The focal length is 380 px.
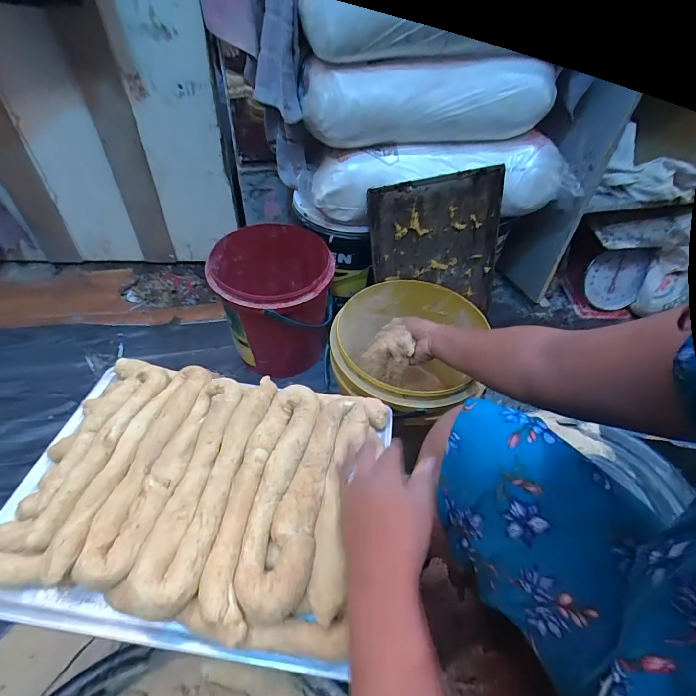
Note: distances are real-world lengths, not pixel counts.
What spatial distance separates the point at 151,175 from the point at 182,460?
0.980m

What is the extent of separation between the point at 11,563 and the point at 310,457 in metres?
0.321

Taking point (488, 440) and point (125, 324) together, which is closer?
point (488, 440)

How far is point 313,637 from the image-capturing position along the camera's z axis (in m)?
0.370

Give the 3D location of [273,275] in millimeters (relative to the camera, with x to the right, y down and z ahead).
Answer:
(-195, -191, 989)

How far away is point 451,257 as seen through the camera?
3.123 feet

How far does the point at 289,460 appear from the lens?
0.467 meters

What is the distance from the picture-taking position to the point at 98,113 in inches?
37.97

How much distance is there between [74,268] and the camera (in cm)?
127.2

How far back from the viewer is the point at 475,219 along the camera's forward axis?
89.7cm

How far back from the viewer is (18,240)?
1.170m

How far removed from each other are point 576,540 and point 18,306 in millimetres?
1434

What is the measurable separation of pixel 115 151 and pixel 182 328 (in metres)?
0.514

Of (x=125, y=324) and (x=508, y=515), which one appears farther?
(x=125, y=324)

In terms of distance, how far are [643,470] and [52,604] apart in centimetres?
106.9

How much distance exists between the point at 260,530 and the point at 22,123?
1.230 m

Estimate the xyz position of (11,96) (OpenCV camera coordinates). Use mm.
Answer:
(-831, -623, 932)

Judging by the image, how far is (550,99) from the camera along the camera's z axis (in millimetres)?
795

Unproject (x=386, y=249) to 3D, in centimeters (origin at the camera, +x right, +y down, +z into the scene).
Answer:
(9.1, -23.0, 87.7)

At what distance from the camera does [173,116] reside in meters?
0.991

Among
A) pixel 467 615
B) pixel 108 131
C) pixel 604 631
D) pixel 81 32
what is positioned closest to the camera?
pixel 604 631

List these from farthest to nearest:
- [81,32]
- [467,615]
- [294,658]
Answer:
[81,32] > [467,615] > [294,658]
